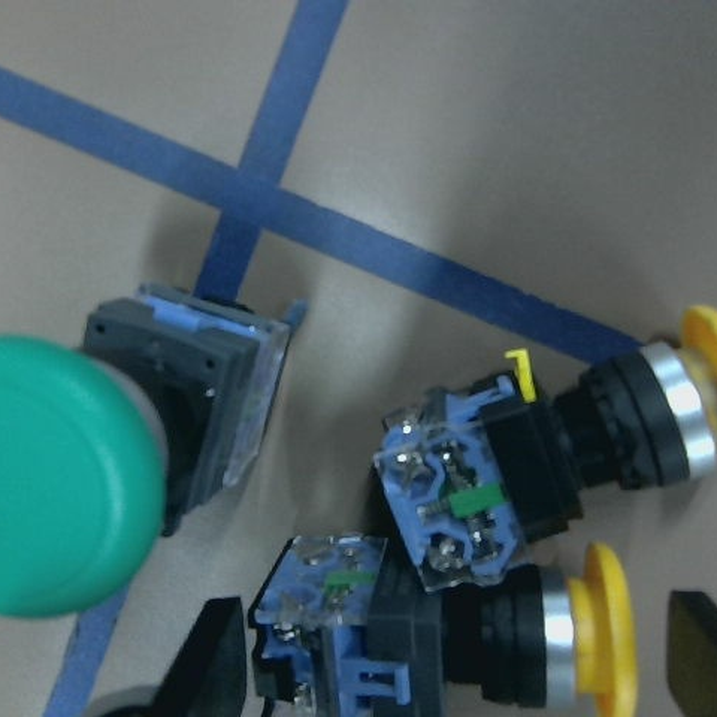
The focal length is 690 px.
**Question:** Estimate how far from the lens the green button @ [41, 486] is.
A: 1.0 in
B: 1.9 in
C: 6.1 in
D: 3.4 in
**Answer:** D

**Question:** What planar move lines the claw up with the green button @ [41, 486], no forward motion?
A: right 2.2 in, then down 2.0 in
B: left 2.2 in, then up 2.0 in
C: left 2.2 in, then down 2.0 in
D: right 2.2 in, then up 2.0 in
**Answer:** B

